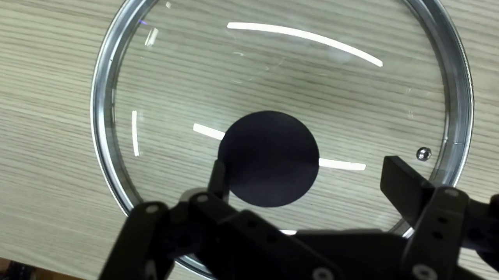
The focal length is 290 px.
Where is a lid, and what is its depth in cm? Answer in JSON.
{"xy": [349, 64], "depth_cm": 21.2}
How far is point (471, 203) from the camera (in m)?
0.118
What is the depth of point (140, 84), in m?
0.228
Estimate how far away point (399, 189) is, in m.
0.142
